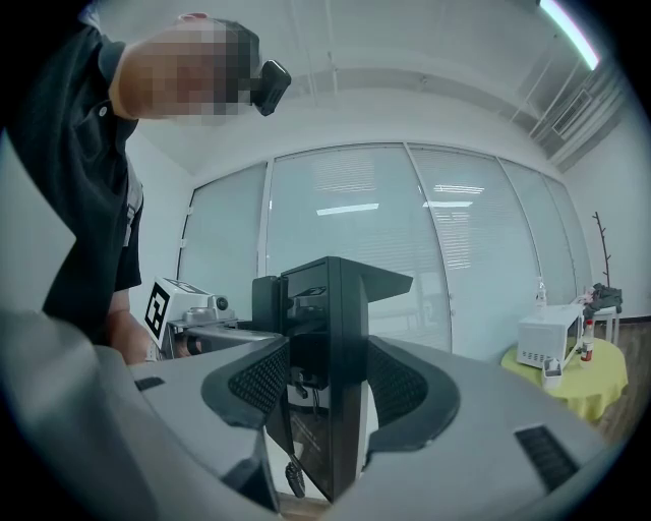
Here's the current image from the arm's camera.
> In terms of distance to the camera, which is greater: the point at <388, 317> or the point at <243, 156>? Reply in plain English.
The point at <243, 156> is deeper.
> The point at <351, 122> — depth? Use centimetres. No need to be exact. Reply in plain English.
Looks like 108 cm.
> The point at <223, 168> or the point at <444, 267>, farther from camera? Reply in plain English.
Looks like the point at <223, 168>.
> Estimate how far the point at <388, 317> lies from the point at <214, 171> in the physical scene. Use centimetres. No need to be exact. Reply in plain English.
I get 190 cm.
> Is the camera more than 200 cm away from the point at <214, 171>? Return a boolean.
false
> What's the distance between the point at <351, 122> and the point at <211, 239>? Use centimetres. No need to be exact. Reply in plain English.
approx 154 cm
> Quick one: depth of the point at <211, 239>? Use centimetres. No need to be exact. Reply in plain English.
Estimated at 103 cm.
